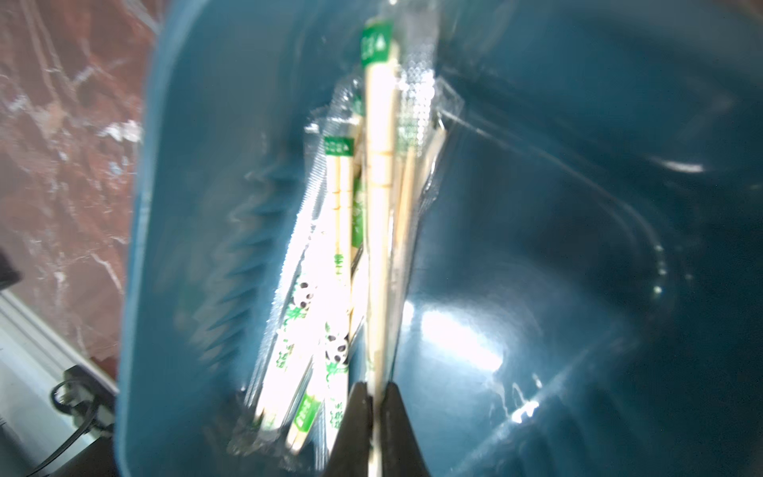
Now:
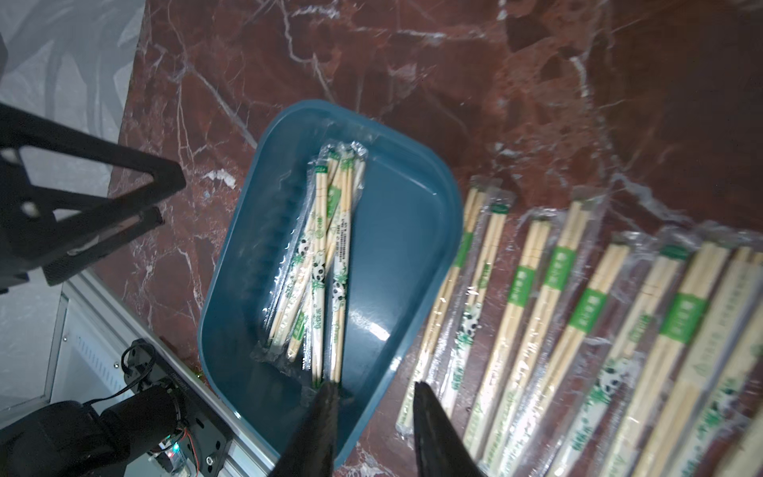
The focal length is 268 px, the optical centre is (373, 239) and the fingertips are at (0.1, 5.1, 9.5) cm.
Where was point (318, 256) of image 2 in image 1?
[335, 326]
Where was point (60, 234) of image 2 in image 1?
out of view
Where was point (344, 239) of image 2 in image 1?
[392, 300]
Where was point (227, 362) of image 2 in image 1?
[185, 473]
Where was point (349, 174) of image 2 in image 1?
[408, 161]
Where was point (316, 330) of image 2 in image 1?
[333, 429]
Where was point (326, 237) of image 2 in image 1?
[350, 286]
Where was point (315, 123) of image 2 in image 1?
[320, 22]
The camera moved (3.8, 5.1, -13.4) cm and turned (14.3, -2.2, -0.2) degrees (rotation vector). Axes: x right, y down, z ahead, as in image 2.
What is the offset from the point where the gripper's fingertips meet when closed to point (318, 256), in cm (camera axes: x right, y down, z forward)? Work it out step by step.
Same point in image 1: (335, 326)
Lens distortion: small
Without the rotation = (335, 326) rotated by (-14.3, 2.2, 0.2) degrees = (341, 407)
Shift in y = 407 - 256 = 151 px
Pixels from centre = 407 - 239 = 168 px
Depth = (focal length * move down - pixels from centre * move ahead) / shift = (268 * 5.1 - 168 * (-13.4)) / 151 = (1366.8 - (-2251.2)) / 151 = 3618 / 151 = 24.0 cm
Right of the camera = (x - centre x) * depth / focal length = (318 - 373) * 24.0 / 268 = -4.9 cm
Down from the camera = (y - centre y) * depth / focal length = (256 - 239) * 24.0 / 268 = 1.5 cm
From the fingertips = (right, down, depth) - fingertips = (-4.9, 1.5, 24.0) - (0.1, 5.1, 9.5) = (-5.0, -3.6, 14.5) cm
Is that point where the fingertips would close? no
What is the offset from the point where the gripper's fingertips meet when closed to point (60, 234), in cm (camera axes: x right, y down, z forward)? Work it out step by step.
Same point in image 1: out of view, so can't triangulate
Depth ≈ 11.5 cm
Right of the camera = (x - centre x) * depth / focal length = (60 - 373) * 11.5 / 268 = -13.4 cm
Down from the camera = (y - centre y) * depth / focal length = (234 - 239) * 11.5 / 268 = -0.2 cm
From the fingertips = (right, down, depth) - fingertips = (-13.4, -0.2, 11.5) - (0.1, 5.1, 9.5) = (-13.5, -5.3, 2.0) cm
Is that point where the fingertips would close? no
